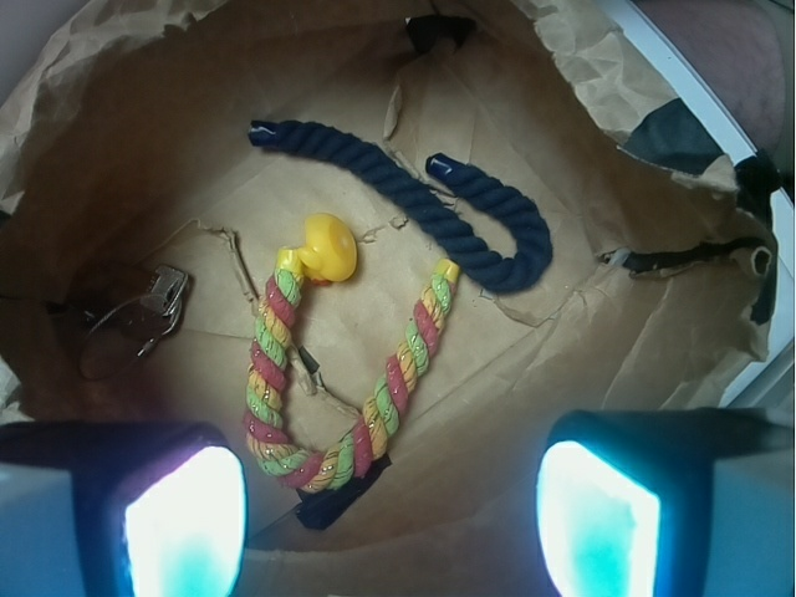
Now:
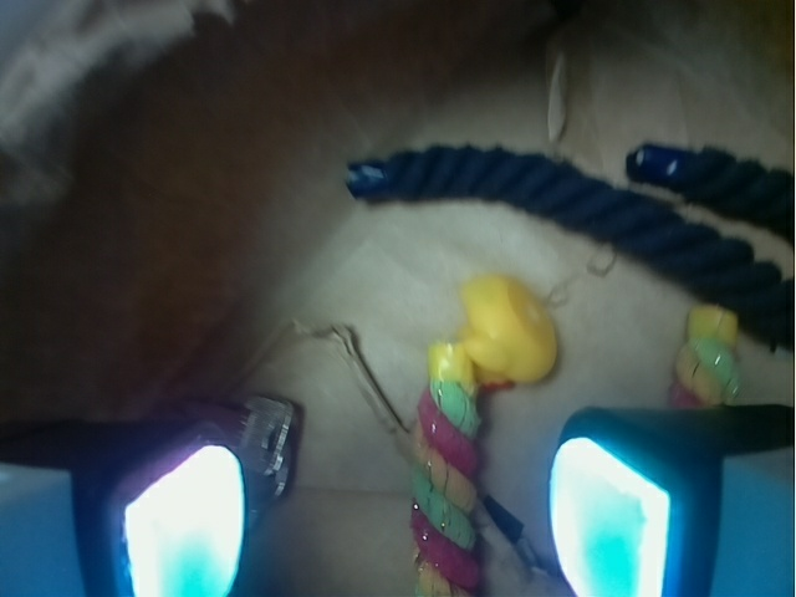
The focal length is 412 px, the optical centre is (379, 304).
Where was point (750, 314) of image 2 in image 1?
[465, 265]
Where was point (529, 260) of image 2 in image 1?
[357, 211]
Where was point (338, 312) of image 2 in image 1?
[229, 220]
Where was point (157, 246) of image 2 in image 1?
[110, 150]
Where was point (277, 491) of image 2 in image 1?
[170, 328]
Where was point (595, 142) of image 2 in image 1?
[413, 144]
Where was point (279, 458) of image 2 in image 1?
[174, 306]
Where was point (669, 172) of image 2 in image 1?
[445, 174]
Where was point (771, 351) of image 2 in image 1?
[480, 291]
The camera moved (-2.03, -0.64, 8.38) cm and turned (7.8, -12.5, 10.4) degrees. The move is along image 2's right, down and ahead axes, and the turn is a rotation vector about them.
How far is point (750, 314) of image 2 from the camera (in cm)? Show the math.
In image 1: (465, 265)
Lens distortion: too large to triangulate
Estimated depth ≈ 10.6 cm
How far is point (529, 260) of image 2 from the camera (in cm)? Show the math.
In image 1: (357, 211)
Lens distortion: small
With the camera's turn undone = (357, 211) rotated by (-7.8, 12.5, -10.4) degrees = (435, 265)
Parallax in x = 435 - 529 = -94 px
Pixels from centre = 435 - 379 = 56 px
Depth = (focal length × move right - pixels from centre × move ahead) / parallax = (412 × (-2.03) - 56 × 8.38) / (-94) = (-836.36 - 469.28) / (-94) = -1305.64 / (-94) = 13.9 cm
